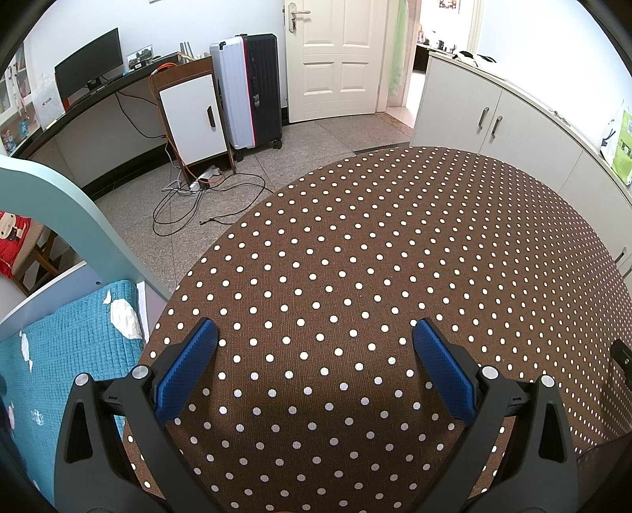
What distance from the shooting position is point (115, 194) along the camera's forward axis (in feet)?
4.136

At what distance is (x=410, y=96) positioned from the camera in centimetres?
194.5

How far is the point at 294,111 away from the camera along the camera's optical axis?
1.640 metres

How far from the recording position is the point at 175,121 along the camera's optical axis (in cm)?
86.2

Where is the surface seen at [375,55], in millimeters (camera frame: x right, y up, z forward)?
(478, 1634, 1443)

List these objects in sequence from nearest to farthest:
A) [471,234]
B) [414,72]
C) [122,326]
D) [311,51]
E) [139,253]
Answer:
1. [471,234]
2. [122,326]
3. [139,253]
4. [311,51]
5. [414,72]

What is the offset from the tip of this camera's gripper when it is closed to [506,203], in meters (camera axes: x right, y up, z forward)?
(0.176, 0.083, 0.040)

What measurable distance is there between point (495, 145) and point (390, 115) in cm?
143.3

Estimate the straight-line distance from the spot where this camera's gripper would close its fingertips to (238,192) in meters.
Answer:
1.205

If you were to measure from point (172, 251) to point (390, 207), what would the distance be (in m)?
1.087

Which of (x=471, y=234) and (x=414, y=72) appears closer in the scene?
(x=471, y=234)

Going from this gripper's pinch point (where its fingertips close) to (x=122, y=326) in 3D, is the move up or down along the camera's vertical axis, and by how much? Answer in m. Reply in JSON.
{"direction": "down", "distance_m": 0.094}

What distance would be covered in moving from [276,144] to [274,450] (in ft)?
5.163

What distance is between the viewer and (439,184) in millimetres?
179

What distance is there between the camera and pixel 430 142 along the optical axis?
1078 mm

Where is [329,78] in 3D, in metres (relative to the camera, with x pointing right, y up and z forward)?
(0.100, 1.365, 1.512)

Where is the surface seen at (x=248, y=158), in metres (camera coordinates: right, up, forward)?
(-0.430, 0.611, 1.401)

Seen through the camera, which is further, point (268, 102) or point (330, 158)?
point (330, 158)

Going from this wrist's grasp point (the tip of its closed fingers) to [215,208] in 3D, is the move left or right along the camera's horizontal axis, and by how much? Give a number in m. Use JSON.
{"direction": "left", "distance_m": 0.506}

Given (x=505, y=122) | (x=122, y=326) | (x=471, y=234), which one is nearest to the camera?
(x=471, y=234)

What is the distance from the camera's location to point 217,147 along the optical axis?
1086mm

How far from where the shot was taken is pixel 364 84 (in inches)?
64.91

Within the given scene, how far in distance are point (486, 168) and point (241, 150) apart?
1.544 metres

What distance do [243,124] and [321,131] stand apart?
64.8cm

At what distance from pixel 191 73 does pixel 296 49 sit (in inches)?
36.27

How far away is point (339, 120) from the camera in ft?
5.794

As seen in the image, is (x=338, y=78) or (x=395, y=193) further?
(x=338, y=78)
